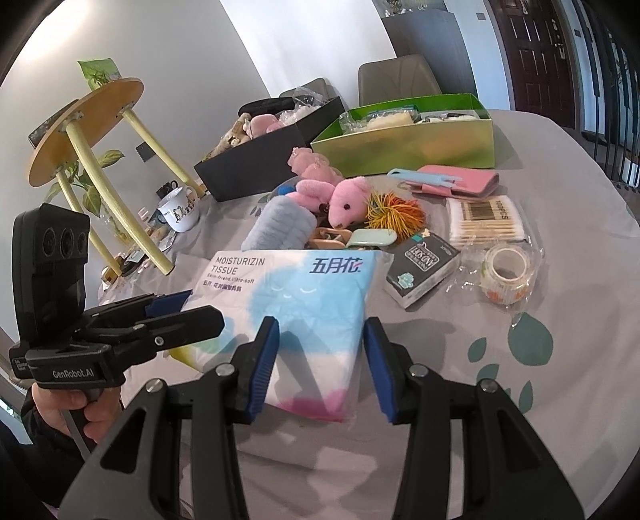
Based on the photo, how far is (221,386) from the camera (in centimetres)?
6.7

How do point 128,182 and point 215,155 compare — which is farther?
point 128,182

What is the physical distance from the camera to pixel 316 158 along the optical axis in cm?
29.0

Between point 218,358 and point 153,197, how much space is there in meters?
1.043

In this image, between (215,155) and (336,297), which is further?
(215,155)

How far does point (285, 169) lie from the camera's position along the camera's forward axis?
0.411 meters

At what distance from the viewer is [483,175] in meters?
0.217

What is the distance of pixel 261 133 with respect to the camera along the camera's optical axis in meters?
0.377

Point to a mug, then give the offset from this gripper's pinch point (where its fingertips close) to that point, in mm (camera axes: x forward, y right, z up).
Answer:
[180,210], offset (361, -324, 153)

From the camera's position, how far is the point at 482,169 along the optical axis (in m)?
0.267

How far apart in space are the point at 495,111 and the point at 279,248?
60.4cm

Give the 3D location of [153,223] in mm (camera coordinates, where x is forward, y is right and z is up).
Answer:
(649, -539, 123)

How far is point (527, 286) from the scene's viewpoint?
0.127 metres

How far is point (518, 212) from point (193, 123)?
1.324 meters

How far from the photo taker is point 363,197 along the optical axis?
24.9 cm

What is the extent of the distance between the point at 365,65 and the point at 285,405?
1434mm

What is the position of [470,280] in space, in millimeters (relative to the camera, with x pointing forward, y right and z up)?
(171, 119, -15)

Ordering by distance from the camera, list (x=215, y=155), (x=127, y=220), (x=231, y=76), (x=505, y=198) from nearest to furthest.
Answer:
(x=505, y=198), (x=127, y=220), (x=215, y=155), (x=231, y=76)
